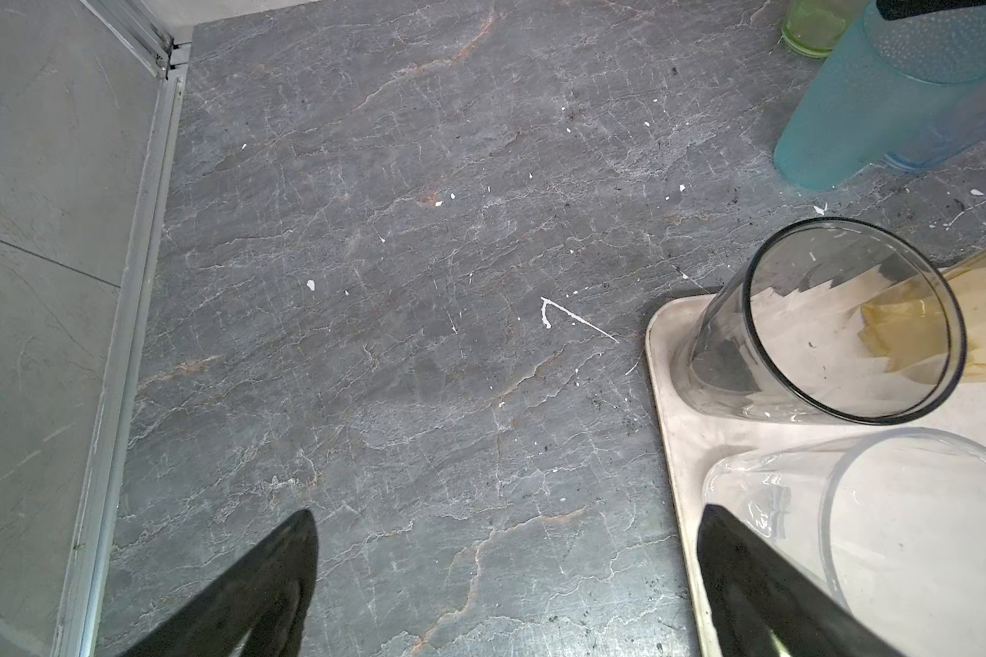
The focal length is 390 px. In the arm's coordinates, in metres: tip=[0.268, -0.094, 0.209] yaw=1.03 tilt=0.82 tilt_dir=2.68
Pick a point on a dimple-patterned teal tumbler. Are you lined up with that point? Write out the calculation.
Dimple-patterned teal tumbler: at (902, 67)
Spot straight below the gripper: (528, 490)
Gap right in the picture ≈ 0.225 m
Gap up in the picture ≈ 0.217 m
Picture right, in the arm's axes = (cos(yaw), sin(yaw)) = (cos(1.03), sin(1.03)) = (0.515, 0.857)
Picture up, in the arm's axes = (-sin(yaw), cos(yaw)) = (-0.857, 0.515)
Move = gap right × picture right + gap up × picture up = 0.225 × (0.515, 0.857) + 0.217 × (-0.857, 0.515) = (-0.070, 0.305) m
Goal = tip + move = (0.268, -0.094) + (-0.070, 0.305) = (0.198, 0.211) m
Length of the move = √((-0.070)² + 0.305²) = 0.313 m
Lined up (within 0.02 m)? 0.313 ≥ 0.02, so no
